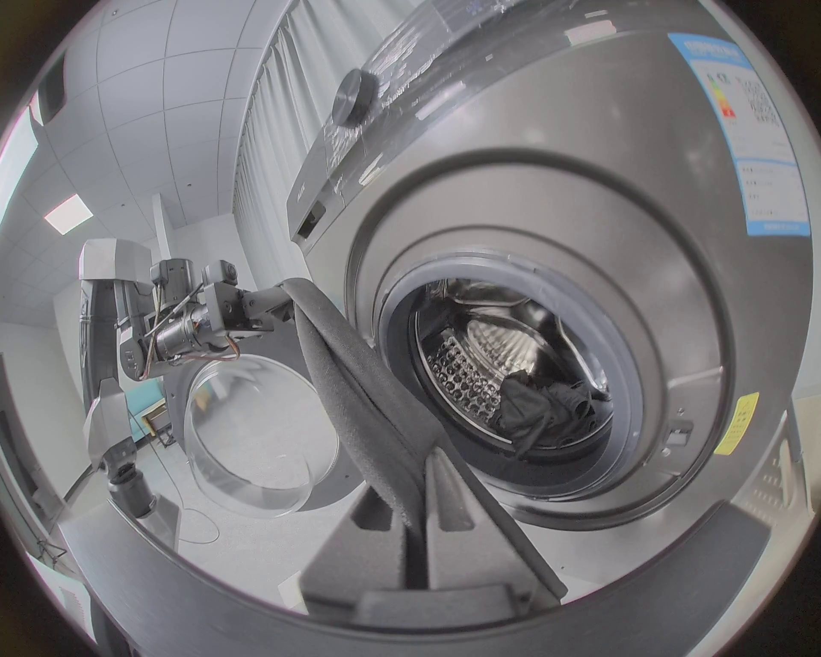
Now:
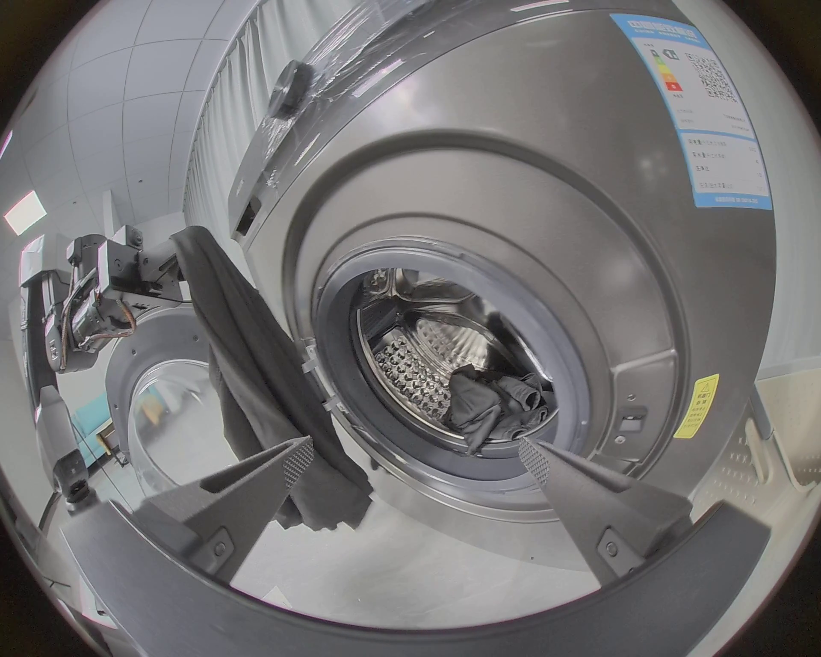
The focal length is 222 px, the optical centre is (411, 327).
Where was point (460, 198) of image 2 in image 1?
[531, 213]
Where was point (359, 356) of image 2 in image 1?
[415, 357]
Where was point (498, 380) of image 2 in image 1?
[549, 386]
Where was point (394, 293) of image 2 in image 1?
[446, 294]
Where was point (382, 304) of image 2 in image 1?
[435, 306]
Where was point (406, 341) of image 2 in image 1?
[456, 342]
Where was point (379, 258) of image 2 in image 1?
[450, 268]
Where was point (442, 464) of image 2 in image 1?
[491, 468]
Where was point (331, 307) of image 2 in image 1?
[394, 312]
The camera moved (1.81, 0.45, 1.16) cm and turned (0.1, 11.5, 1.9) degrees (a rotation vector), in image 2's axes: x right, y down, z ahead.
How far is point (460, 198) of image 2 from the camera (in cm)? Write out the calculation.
Match in image 1: (531, 213)
Lens distortion: too large to triangulate
Depth by eye ≈ 12.4 cm
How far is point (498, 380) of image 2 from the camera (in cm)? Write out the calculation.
Match in image 1: (549, 386)
Lens distortion: too large to triangulate
Depth by eye ≈ 37.6 cm
